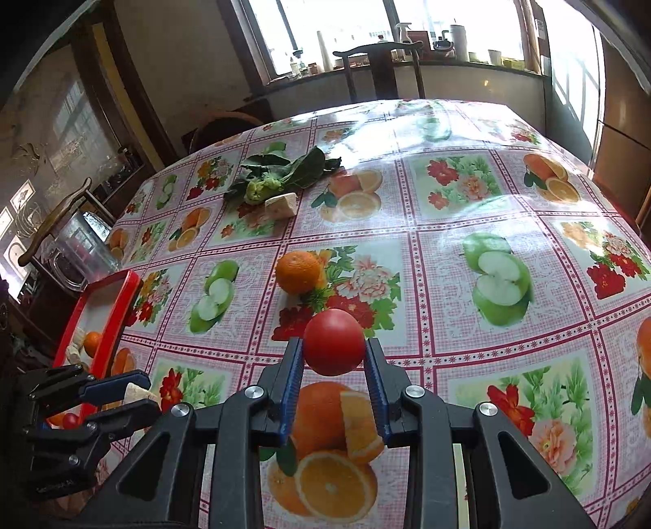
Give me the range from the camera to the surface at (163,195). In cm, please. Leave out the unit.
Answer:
40.8
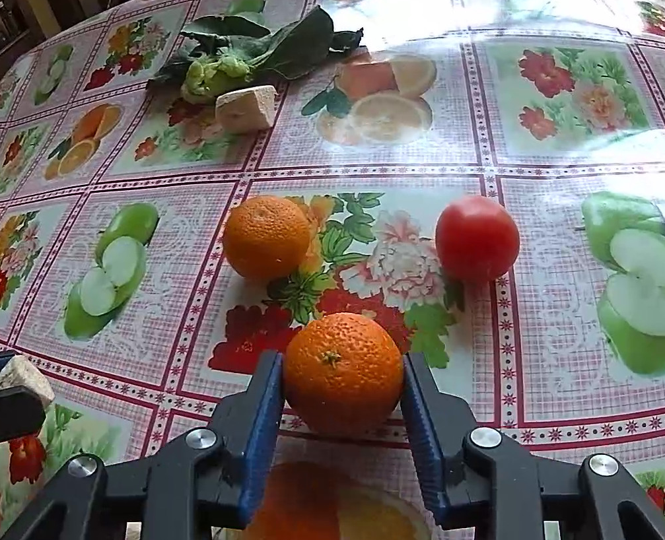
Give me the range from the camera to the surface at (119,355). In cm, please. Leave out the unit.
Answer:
16.0
